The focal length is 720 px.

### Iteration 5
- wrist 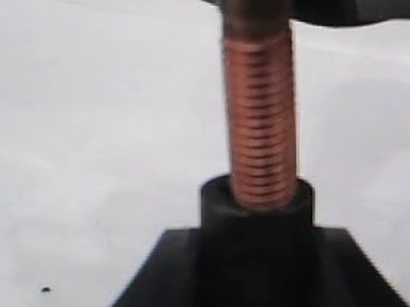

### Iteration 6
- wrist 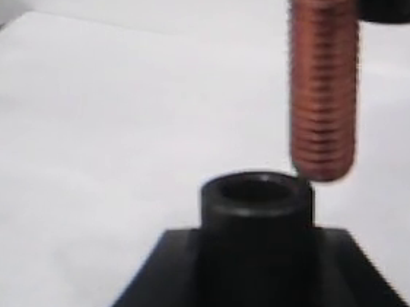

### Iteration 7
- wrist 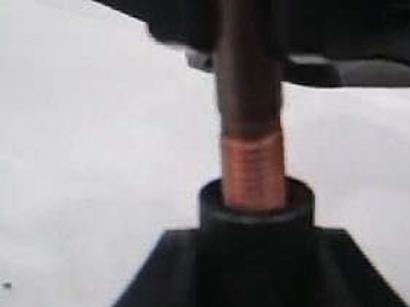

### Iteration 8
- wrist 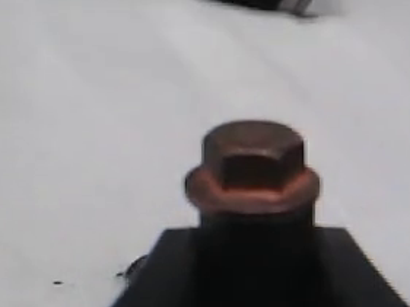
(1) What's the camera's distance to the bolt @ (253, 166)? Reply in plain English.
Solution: In camera coordinates, the bolt @ (253, 166) has a depth of 101 millimetres.
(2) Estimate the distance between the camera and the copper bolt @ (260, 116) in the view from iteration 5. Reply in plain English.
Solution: The z-distance from the camera to the copper bolt @ (260, 116) in the view from iteration 5 is 94 millimetres.
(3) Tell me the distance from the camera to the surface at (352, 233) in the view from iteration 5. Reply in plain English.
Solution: The distance from the camera to the surface at (352, 233) in the view from iteration 5 comes out to 432 millimetres.
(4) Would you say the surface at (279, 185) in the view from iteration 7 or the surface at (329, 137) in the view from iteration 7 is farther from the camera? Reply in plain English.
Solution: Given the surface at (279, 185) in the view from iteration 7 and the surface at (329, 137) in the view from iteration 7, the farther one from the lens is the surface at (329, 137) in the view from iteration 7.
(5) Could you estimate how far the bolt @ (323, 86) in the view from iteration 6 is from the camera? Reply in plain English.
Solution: Judging by eye, the bolt @ (323, 86) in the view from iteration 6 is 119 millimetres from the camera.
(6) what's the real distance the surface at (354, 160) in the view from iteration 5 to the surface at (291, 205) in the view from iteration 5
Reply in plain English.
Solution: The direct distance between the surface at (354, 160) in the view from iteration 5 and the surface at (291, 205) in the view from iteration 5 works out to 429 millimetres.
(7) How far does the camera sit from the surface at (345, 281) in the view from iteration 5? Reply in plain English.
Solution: Relative to the camera, the surface at (345, 281) in the view from iteration 5 sits at a depth of 96 millimetres.
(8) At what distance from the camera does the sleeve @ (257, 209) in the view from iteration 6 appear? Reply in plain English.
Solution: The sleeve @ (257, 209) in the view from iteration 6 is at a depth of 102 millimetres.
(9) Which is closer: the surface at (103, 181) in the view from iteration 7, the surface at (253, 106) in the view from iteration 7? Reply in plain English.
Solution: Between the surface at (253, 106) in the view from iteration 7 and the surface at (103, 181) in the view from iteration 7, the nearer to the camera turns out to be the surface at (253, 106) in the view from iteration 7.
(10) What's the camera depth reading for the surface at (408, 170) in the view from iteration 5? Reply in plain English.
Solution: The distance from the camera to the surface at (408, 170) in the view from iteration 5 is 510 millimetres.
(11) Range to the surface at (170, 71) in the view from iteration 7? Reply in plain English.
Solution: The distance between the lens and the surface at (170, 71) in the view from iteration 7 is 744 millimetres.
